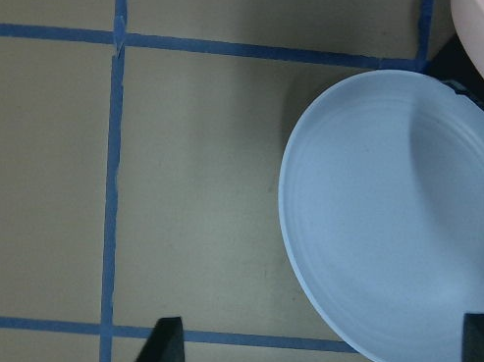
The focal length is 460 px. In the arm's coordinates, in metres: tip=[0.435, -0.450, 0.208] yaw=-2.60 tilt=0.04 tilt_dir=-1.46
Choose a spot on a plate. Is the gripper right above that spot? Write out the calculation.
Plate: at (413, 219)
Where the gripper would land: (301, 233)
Gap right in the picture ≈ 0.086 m
Gap up in the picture ≈ 0.000 m
Picture right, in the arm's axes = (cos(yaw), sin(yaw)) = (cos(-2.60), sin(-2.60)) = (-0.857, -0.516)
Picture up, in the arm's axes = (-sin(yaw), cos(yaw)) = (0.516, -0.857)
Move = gap right × picture right + gap up × picture up = 0.086 × (-0.857, -0.516) + 0.000 × (0.516, -0.857) = (-0.074, -0.044) m
Goal = tip + move = (0.435, -0.450) + (-0.074, -0.044) = (0.361, -0.494) m
Distance to move = √((-0.074)² + (-0.044)²) = 0.086 m
Lined up (within 0.02 m)? 0.086 ≥ 0.02, so no
